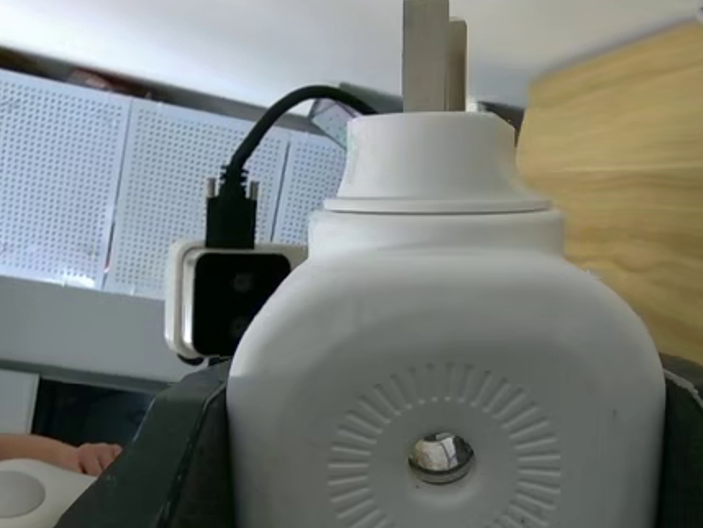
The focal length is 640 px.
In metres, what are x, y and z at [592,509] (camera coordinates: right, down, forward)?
(0.030, 0.031, 0.077)

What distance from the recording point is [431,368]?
7.7cm

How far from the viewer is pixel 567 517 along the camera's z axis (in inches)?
3.07

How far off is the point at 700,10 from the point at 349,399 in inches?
18.34

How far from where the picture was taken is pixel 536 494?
0.078 metres

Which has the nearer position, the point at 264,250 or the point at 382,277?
the point at 382,277

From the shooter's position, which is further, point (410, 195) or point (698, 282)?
point (698, 282)

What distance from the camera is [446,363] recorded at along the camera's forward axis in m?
0.076

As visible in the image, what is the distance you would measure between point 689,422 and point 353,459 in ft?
0.137

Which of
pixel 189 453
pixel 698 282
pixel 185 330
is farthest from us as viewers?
pixel 698 282

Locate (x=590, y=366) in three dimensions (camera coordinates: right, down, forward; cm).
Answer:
(2.9, 1.2, 7.5)

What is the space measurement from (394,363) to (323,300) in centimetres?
1.1

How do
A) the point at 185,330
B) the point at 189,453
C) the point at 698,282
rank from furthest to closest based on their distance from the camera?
the point at 698,282
the point at 185,330
the point at 189,453

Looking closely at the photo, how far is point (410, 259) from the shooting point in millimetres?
78

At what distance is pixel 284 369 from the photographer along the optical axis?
0.077 m

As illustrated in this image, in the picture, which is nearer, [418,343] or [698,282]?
[418,343]

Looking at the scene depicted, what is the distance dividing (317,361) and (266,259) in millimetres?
177

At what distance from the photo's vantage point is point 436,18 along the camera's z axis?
96 mm

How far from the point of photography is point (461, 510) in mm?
80

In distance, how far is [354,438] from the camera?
0.259 ft

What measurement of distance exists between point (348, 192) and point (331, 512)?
0.139ft

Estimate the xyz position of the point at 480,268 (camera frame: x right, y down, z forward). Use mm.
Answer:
(16, 1, 76)

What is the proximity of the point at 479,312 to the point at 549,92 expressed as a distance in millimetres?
632
